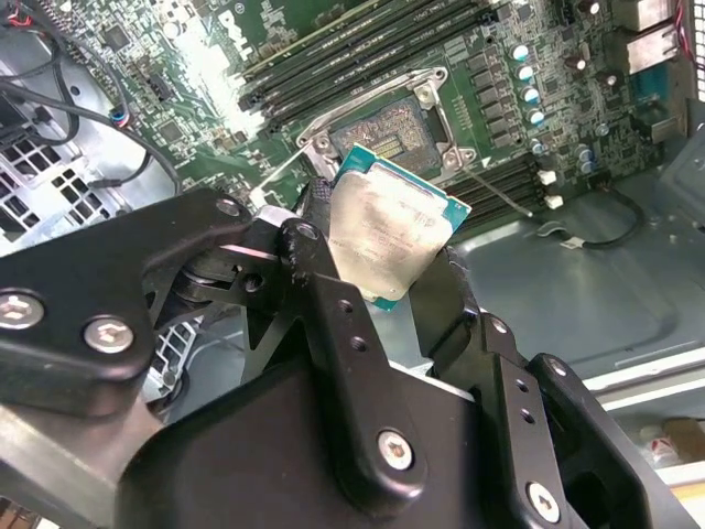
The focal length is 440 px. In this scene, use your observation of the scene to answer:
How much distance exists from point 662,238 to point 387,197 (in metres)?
0.197

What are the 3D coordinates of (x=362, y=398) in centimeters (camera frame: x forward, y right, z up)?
(6.8, 0.2, -2.1)

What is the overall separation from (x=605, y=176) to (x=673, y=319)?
0.125 m

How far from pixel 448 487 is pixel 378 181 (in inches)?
3.60

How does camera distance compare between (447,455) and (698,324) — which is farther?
(698,324)

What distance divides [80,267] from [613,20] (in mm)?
286

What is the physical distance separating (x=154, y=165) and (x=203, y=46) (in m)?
0.097

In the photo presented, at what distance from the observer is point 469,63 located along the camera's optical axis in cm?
25.2

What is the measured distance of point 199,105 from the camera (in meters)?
0.273

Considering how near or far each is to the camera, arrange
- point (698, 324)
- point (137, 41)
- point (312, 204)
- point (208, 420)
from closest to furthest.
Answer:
point (208, 420)
point (312, 204)
point (698, 324)
point (137, 41)

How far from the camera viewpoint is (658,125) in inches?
9.87

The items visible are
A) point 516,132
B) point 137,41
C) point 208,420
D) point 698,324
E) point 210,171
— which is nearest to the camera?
point 208,420

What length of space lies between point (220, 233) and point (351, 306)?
0.034 m

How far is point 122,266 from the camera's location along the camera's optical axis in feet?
0.240

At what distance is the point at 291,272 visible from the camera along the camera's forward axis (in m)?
0.098

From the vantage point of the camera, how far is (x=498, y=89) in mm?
262

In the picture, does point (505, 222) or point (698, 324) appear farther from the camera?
point (505, 222)

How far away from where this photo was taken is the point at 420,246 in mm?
149

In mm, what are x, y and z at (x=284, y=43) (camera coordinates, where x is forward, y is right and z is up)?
(251, -38, 127)

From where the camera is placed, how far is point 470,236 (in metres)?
0.324

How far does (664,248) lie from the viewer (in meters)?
0.241

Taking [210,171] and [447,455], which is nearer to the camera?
[447,455]

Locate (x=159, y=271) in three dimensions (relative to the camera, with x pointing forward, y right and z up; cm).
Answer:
(8.2, -3.6, -0.2)
